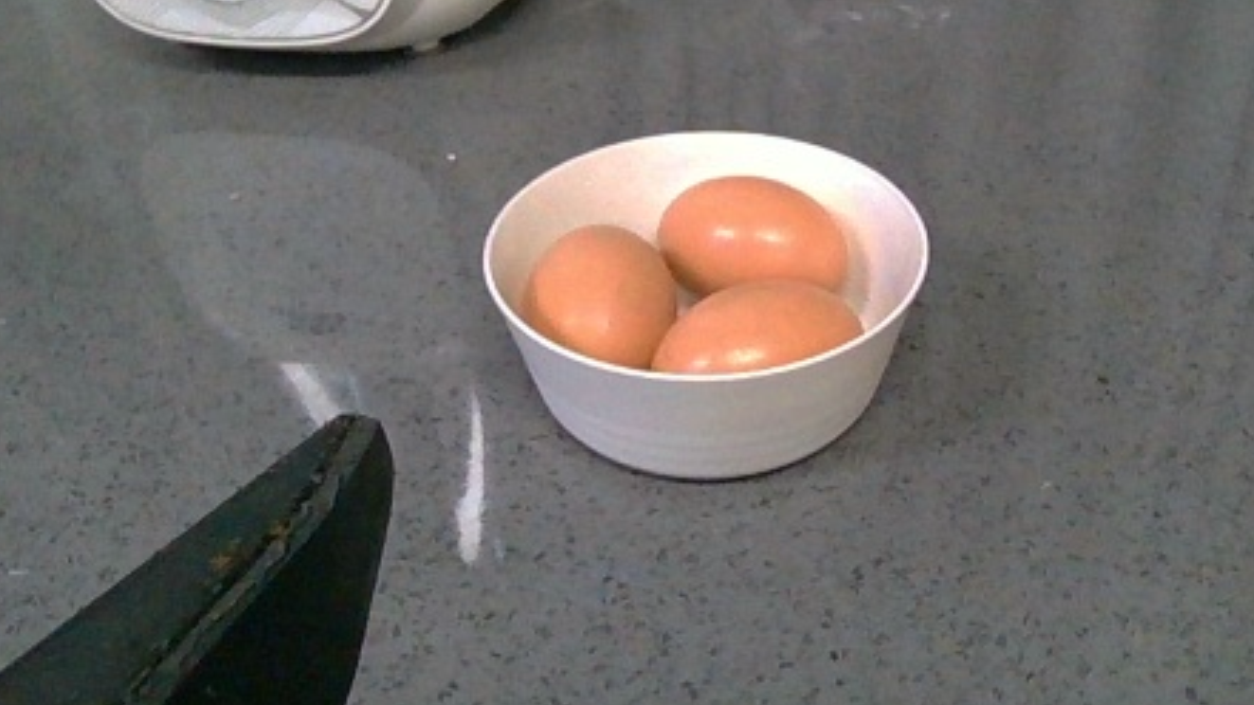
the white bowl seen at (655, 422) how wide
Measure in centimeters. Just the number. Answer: 10.9
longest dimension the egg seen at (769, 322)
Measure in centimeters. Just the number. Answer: 4.8
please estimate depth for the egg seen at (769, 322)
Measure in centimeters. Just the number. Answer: 27.9
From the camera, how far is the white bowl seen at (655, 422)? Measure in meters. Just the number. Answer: 0.273
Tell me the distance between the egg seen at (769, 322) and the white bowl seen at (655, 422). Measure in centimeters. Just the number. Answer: 3.7
